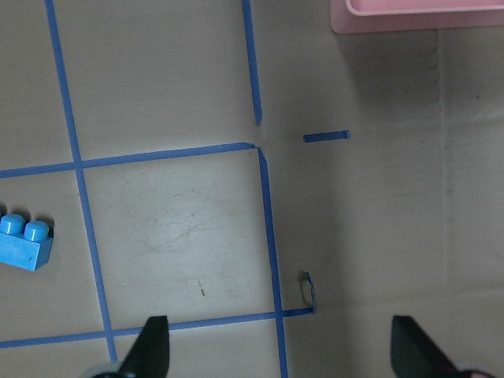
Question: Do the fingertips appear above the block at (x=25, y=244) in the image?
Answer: No.

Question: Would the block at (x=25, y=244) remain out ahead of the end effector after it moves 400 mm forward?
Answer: No.

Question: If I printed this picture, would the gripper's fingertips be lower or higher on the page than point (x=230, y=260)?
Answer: Lower.

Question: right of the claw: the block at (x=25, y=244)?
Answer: No.

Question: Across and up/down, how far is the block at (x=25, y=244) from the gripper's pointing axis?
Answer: Left by 305 mm; down by 45 mm.

